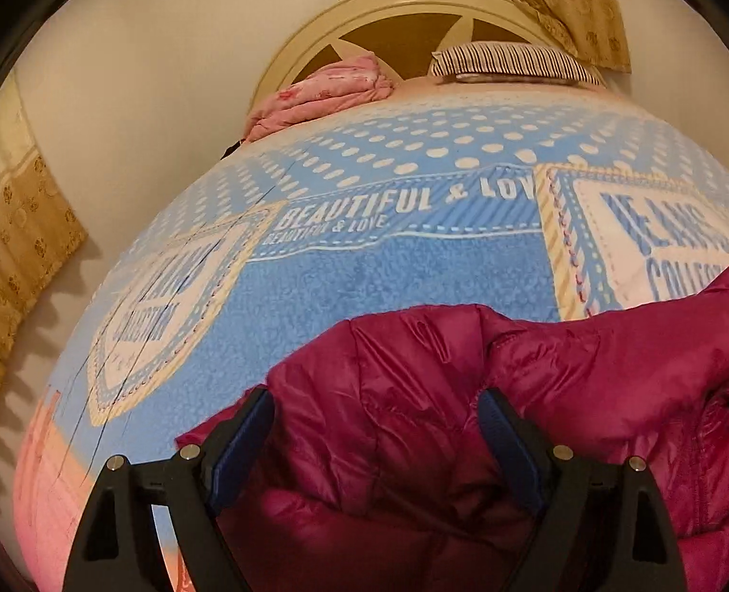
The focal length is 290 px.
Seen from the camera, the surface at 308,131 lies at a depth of 68 centimetres.
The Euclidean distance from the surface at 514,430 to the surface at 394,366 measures 5 centimetres.
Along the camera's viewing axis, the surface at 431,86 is 83 centimetres out.
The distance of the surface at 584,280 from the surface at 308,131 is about 74 centimetres.
